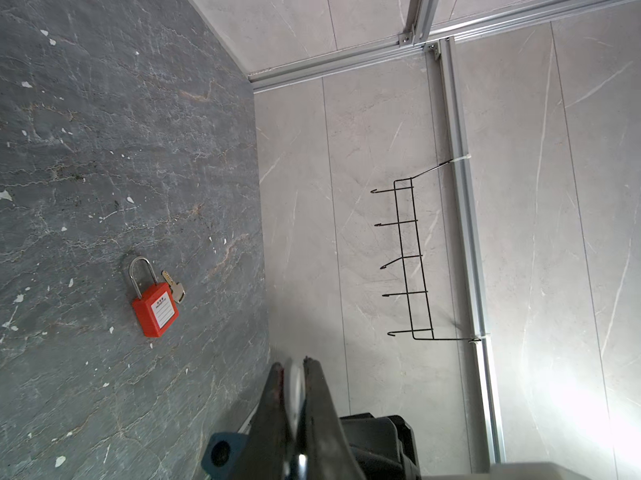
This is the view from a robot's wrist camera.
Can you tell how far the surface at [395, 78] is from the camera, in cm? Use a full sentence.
The range from the camera to the surface at [395, 78] is 66.7 cm.
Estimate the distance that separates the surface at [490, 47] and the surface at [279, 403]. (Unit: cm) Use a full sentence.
The 3D distance between the surface at [490, 47] and the surface at [279, 403] comes to 81.4 cm.
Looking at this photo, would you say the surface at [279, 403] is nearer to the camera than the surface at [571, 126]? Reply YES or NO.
YES.
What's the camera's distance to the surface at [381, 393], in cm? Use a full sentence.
From the viewpoint of this photo, the surface at [381, 393] is 67.3 cm away.
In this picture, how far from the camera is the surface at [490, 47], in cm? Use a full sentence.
Relative to the camera, the surface at [490, 47] sits at a depth of 62.7 cm.
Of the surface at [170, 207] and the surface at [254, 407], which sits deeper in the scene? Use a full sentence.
Of the two, the surface at [170, 207] and the surface at [254, 407], the farther is the surface at [254, 407].
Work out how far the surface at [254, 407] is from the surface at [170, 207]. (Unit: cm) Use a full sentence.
A straight line from the surface at [254, 407] to the surface at [170, 207] would be 43.0 cm long.
